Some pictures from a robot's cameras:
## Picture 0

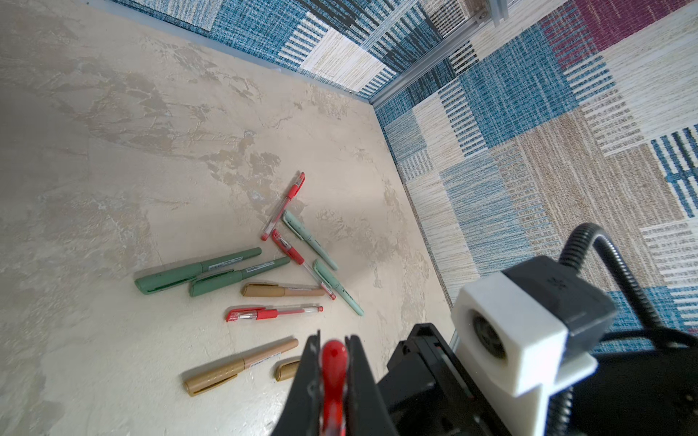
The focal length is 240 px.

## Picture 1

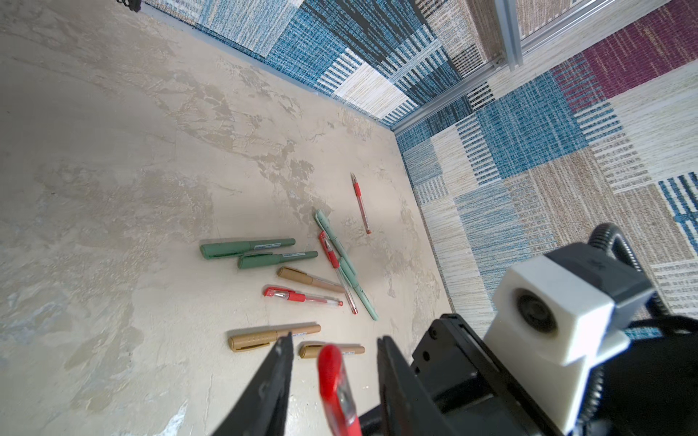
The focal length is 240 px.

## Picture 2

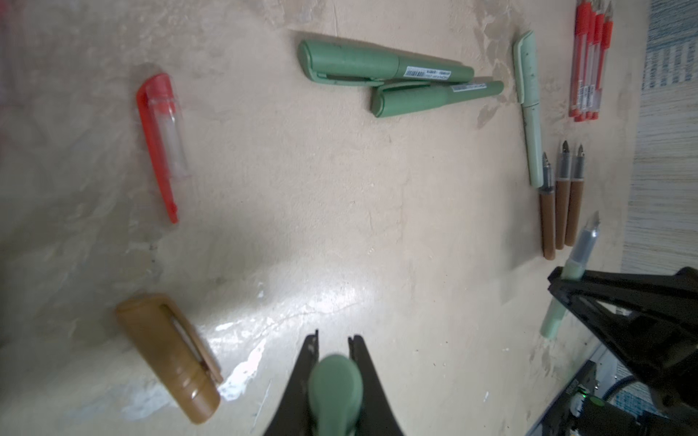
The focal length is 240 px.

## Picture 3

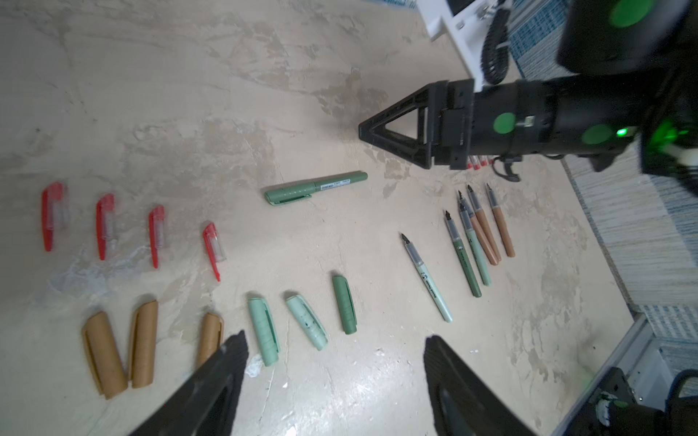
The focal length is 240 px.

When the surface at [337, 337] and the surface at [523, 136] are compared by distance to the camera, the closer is the surface at [523, 136].
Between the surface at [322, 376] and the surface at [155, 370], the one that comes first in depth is the surface at [155, 370].
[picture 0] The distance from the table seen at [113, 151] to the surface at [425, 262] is seventy-one centimetres.
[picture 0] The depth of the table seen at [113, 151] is twenty-six centimetres.
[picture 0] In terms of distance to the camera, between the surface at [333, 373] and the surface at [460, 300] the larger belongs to the surface at [460, 300].
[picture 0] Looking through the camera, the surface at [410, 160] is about eighty-three centimetres away.
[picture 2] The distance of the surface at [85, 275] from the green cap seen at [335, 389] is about ten centimetres.
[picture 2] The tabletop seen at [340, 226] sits fourteen centimetres from the camera.
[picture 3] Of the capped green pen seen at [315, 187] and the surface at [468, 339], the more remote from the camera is the surface at [468, 339].
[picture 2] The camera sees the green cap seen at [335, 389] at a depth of six centimetres.
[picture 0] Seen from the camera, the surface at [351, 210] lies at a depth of fifty-four centimetres.
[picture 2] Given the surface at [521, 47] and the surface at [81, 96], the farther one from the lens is the surface at [521, 47].
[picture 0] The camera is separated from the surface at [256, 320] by thirty-one centimetres.
